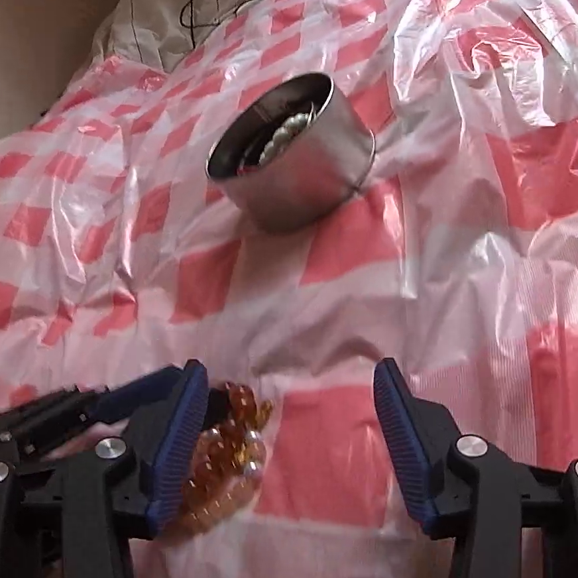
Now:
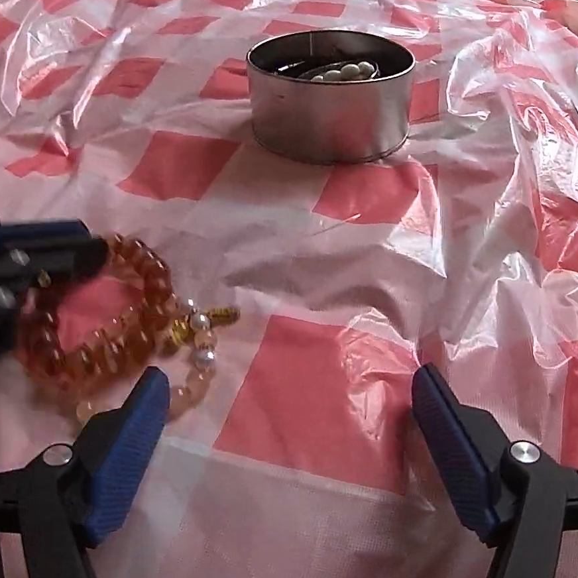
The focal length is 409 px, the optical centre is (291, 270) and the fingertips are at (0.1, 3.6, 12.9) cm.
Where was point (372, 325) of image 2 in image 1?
[355, 377]
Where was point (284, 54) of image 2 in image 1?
[242, 139]
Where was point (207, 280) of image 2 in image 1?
[242, 378]
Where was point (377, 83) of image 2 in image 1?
[309, 130]
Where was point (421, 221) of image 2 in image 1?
[390, 246]
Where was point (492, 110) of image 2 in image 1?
[438, 76]
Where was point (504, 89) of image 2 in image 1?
[445, 42]
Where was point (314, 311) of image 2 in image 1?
[315, 377]
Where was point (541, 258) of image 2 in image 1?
[519, 223]
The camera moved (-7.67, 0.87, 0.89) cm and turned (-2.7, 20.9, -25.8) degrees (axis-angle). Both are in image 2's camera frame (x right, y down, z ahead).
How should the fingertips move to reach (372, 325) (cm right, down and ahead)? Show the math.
Same point in image 1: (355, 377)
Lens distortion: small
Without the rotation = (355, 377) rotated by (2.7, -20.9, 25.8) degrees = (159, 344)
Parallax in x = 159 - 372 = -213 px
Pixels from centre = 159 - 291 = -132 px
Depth = (focal length × move right - pixels from centre × move ahead) / parallax = (409 × (-7.67) - (-132) × 0.89) / (-213) = (-3137.03 - (-117.48)) / (-213) = -3019.55 / (-213) = 14.2 cm
Right of the camera = (x - centre x) × depth / focal length = (372 - 291) × 14.2 / 409 = 2.8 cm
Down from the camera = (y - centre y) × depth / focal length = (325 - 270) × 14.2 / 409 = 1.9 cm
From the fingertips = (right, down, depth) - fingertips = (2.8, 1.9, 14.2) - (0.1, 3.6, 12.9) = (2.7, -1.7, 1.3) cm
Is that point where the fingertips would close? no
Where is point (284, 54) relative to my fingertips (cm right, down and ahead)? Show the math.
Same point in image 1: (242, 139)
Lens distortion: large, but it has little effect on this depth
Without the rotation = (242, 139) rotated by (2.7, -20.9, 25.8) degrees = (157, 60)
Parallax in x = 157 - 284 = -127 px
Pixels from centre = 157 - 291 = -134 px
Depth = (focal length × move right - pixels from centre × move ahead) / parallax = (409 × (-7.67) - (-134) × 0.89) / (-127) = (-3137.03 - (-119.26)) / (-127) = -3017.77 / (-127) = 23.8 cm
Right of the camera ≈ -0.4 cm
Down from the camera ≈ -14.0 cm
From the fingertips = (right, down, depth) - fingertips = (-0.4, -14.0, 23.8) - (0.1, 3.6, 12.9) = (-0.5, -17.6, 10.9) cm
Is that point where the fingertips would close? no
